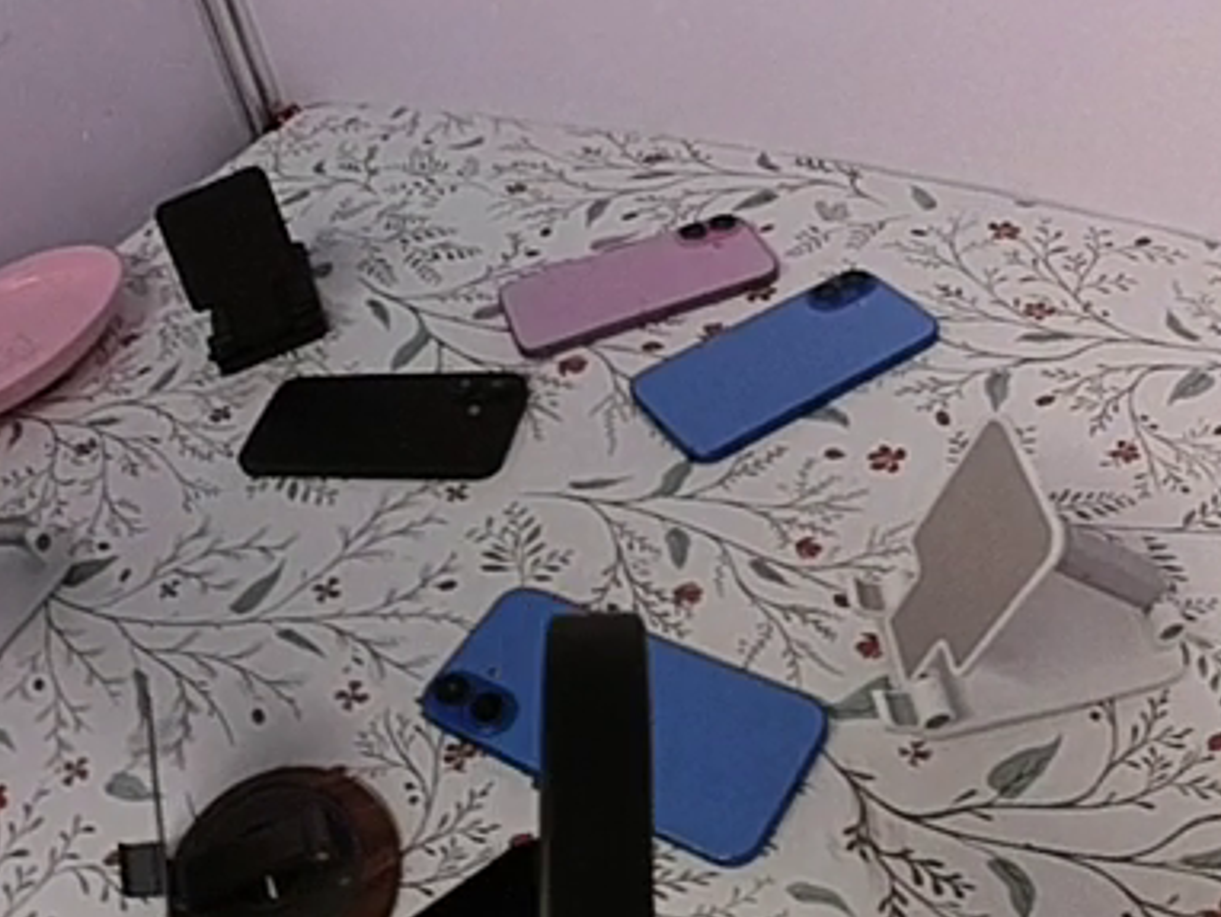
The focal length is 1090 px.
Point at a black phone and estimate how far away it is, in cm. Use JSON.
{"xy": [330, 426], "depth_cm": 54.7}
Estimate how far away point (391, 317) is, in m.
0.62
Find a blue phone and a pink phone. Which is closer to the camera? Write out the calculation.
Blue phone: at (848, 330), depth ≈ 52.4 cm
Pink phone: at (573, 301), depth ≈ 58.4 cm
Comparison: 52.4 < 58.4
Closer to the camera: blue phone
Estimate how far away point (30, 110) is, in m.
0.74
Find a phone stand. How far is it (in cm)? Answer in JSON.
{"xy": [1034, 659], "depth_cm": 37.3}
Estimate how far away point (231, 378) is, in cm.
60.9
